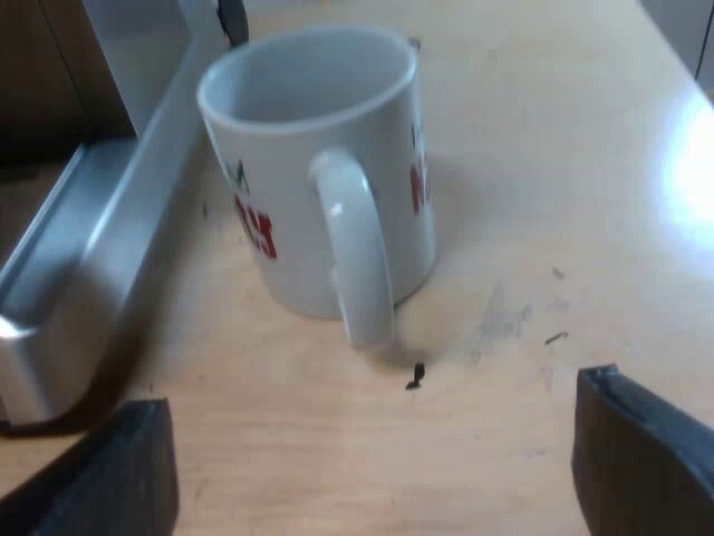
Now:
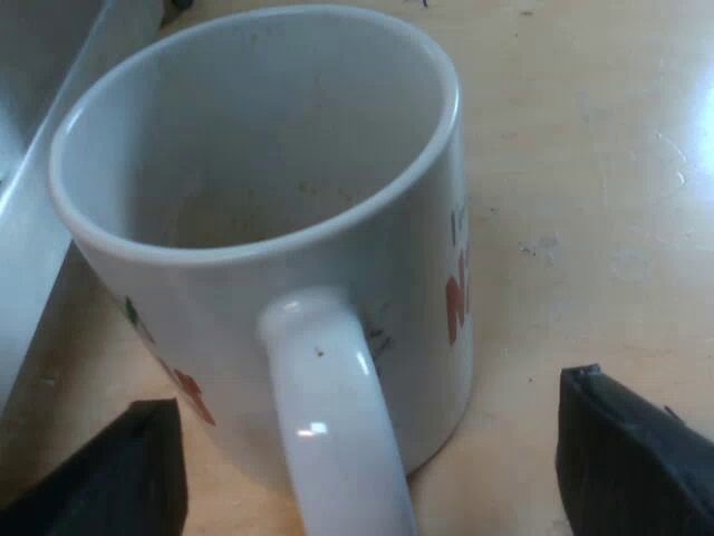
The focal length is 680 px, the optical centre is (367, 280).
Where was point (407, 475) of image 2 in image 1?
[391, 308]
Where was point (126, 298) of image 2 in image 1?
[239, 161]
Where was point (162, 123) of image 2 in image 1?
[251, 87]
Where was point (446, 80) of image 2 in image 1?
[411, 56]
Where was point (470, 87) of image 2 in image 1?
[448, 99]
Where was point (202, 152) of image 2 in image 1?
[272, 108]
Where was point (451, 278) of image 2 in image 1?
[413, 167]
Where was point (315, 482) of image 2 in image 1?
[336, 226]
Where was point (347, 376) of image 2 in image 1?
[353, 182]
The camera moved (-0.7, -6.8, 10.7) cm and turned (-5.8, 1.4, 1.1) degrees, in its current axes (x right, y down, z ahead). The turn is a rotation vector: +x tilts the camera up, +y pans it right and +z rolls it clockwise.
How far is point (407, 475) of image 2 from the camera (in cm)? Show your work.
In image 1: (391, 308)
Lens distortion: small
Without the rotation = (391, 308) rotated by (5.8, -1.4, -1.1) degrees = (374, 239)
Shift in y = 239 - 475 = -236 px
Pixels from centre = 239 - 280 = -41 px
Depth = (focal length × move down - pixels from centre × move ahead) / shift = (680 × (-6.8) - (-41) × 10.7) / (-236) = (-4624 - (-438.7)) / (-236) = -4185.3 / (-236) = 17.7 cm
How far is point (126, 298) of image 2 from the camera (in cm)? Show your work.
In image 1: (239, 161)
Lens distortion: small
Without the rotation = (239, 161) rotated by (5.8, -1.4, -1.1) degrees = (216, 90)
Shift in y = 90 - 298 = -208 px
Pixels from centre = 90 - 280 = -190 px
Depth = (focal length × move down - pixels from centre × move ahead) / shift = (680 × (-6.8) - (-190) × 10.7) / (-208) = (-4624 - (-2033)) / (-208) = -2591 / (-208) = 12.5 cm
